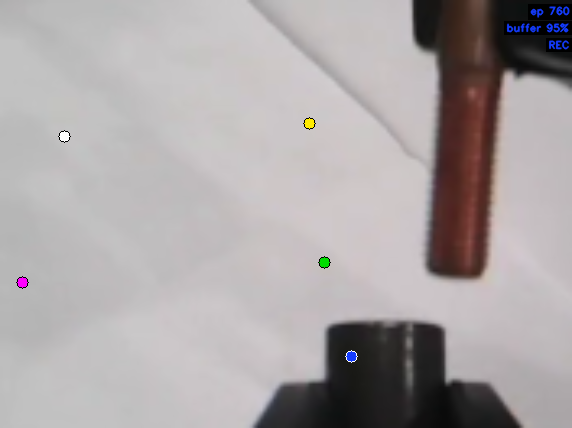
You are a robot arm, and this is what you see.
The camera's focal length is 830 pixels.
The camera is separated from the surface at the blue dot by 11.1 centimeters.
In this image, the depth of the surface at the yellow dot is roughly 74.1 centimeters.
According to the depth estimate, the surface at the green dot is 61.1 centimeters from the camera.
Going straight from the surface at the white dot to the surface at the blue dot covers 48.7 centimeters.
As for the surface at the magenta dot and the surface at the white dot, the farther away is the surface at the white dot.
